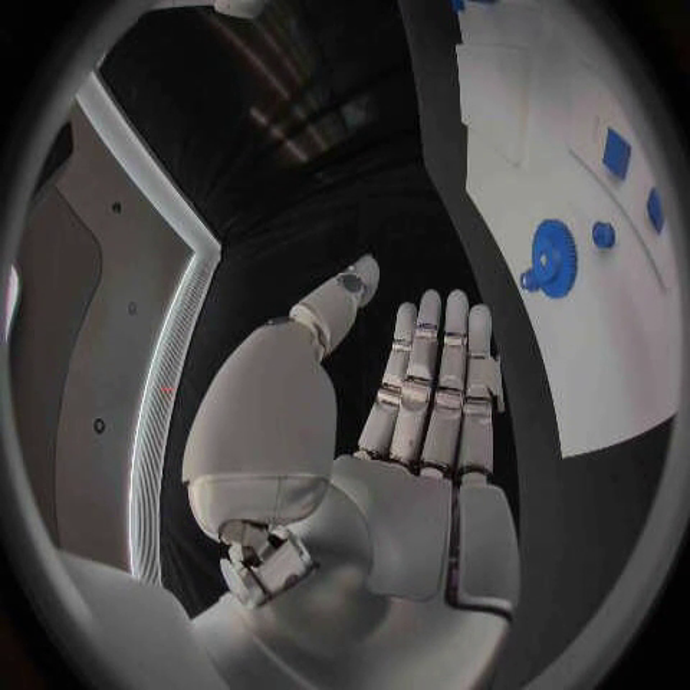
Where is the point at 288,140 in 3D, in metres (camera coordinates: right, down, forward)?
(-0.396, -1.104, 1.005)

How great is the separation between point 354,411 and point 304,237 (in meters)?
0.878

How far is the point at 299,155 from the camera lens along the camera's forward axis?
110.2 cm

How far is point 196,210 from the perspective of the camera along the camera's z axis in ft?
4.475

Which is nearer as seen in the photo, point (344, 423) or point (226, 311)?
point (344, 423)

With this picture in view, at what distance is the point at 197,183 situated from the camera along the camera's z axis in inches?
45.90

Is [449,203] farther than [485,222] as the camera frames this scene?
Yes

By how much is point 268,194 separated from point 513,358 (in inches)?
67.92

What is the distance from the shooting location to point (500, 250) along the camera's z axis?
0.782 ft

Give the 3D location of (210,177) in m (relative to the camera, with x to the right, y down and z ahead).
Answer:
(-1.123, -1.107, 1.150)

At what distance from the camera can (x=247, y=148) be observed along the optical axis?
3.352 ft

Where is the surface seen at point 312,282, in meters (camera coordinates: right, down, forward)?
(-0.173, -0.254, 0.953)

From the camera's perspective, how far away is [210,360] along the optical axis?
115.7 centimetres

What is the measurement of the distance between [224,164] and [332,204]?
945 millimetres

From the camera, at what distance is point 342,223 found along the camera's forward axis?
3.313 ft

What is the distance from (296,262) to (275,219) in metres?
0.569

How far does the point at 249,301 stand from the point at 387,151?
3.891ft

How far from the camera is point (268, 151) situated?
105.7cm

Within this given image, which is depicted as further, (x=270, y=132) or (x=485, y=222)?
(x=270, y=132)

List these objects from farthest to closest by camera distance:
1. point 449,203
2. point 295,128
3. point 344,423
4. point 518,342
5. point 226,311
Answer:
point 226,311 > point 295,128 > point 344,423 > point 449,203 > point 518,342

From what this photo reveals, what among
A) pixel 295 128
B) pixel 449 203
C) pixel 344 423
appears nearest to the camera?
pixel 449 203

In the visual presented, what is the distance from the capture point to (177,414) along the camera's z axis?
3.878 feet

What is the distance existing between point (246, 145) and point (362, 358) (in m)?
1.428
